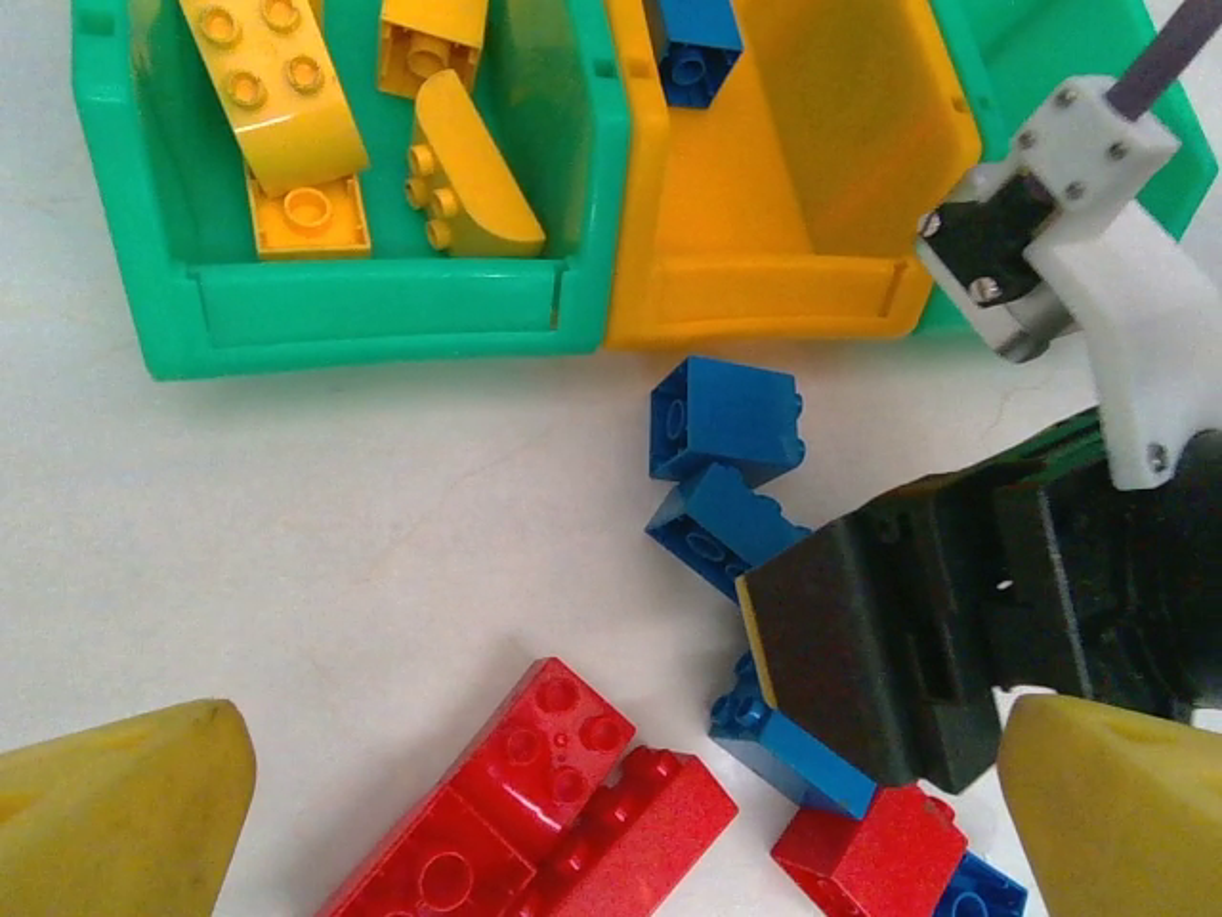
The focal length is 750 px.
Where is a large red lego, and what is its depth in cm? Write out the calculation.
Position in the image: (888, 864)
Edge pixels: (772, 851), (965, 851)
Size in pixels = 965 − 772 = 193 px
Real size ≈ 5.5 cm
Depth = focal length × real size / size in pixels = 750 × 5.5 / 193 = 21.4 cm
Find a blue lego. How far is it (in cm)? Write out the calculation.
Position in the image: (722, 411)
Edge pixels: (652, 416), (795, 426)
Size in pixels = √((795 − 652)² + (426 − 416)²) = 143 px
Real size ≈ 4.7 cm
Depth = focal length × real size / size in pixels = 750 × 4.7 / 143 = 24.7 cm
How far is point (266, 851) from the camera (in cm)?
18.5
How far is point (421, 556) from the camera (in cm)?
21.9
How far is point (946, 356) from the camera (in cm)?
31.4
